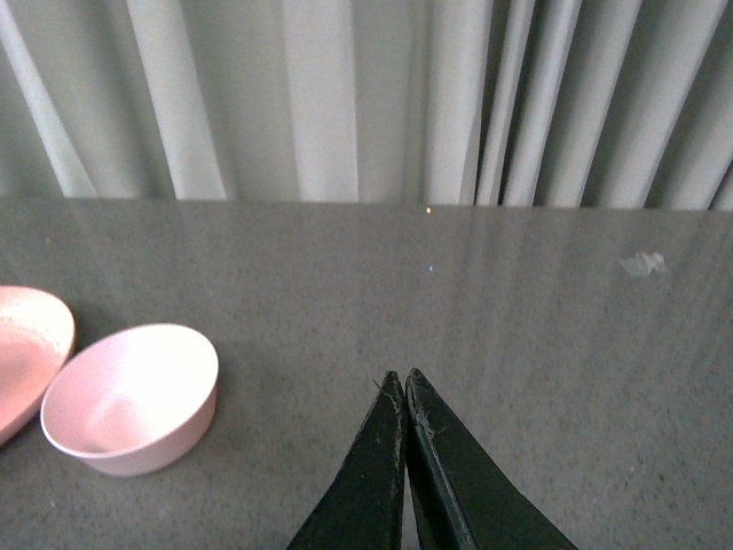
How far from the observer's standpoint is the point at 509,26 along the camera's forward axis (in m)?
0.498

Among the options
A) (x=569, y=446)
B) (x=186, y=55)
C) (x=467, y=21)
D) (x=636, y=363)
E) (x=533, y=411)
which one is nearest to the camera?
(x=569, y=446)

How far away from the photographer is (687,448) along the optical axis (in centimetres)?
33.1

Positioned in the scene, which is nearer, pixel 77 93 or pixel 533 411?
pixel 533 411

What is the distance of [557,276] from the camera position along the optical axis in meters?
0.510

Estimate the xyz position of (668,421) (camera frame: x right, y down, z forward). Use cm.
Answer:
(23.4, 10.9, 35.1)

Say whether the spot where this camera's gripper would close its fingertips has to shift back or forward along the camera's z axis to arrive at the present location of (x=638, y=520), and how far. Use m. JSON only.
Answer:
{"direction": "forward", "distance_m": 0.188}

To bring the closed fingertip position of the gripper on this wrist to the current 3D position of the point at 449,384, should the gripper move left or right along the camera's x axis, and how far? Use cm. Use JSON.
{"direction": "right", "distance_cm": 6.1}

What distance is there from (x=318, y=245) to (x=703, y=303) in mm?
426

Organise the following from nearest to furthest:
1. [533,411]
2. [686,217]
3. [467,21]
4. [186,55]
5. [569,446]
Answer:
[569,446]
[533,411]
[467,21]
[186,55]
[686,217]

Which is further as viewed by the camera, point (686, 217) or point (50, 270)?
point (686, 217)

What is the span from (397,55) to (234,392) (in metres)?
0.423

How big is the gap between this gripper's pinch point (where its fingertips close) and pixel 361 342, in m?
0.324

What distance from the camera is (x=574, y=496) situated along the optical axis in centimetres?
30.1

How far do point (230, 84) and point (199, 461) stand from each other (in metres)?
0.463

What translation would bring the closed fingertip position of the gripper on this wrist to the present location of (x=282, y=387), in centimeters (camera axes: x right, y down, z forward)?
(-7.8, 6.6, 27.6)

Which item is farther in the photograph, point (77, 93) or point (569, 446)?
point (77, 93)

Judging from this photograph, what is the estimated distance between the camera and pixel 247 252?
54.7cm

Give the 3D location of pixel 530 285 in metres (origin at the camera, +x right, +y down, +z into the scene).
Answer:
(0.178, 0.006, 0.495)

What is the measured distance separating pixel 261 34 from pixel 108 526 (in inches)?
20.41

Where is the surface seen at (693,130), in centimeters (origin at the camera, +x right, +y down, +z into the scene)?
(41.9, -19.3, 57.9)

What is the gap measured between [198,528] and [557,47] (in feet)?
1.846

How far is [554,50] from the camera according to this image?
50.2cm

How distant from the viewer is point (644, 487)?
1.006 feet

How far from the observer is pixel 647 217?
0.630 metres

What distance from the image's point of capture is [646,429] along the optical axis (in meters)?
0.345

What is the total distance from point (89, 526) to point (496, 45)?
0.581m
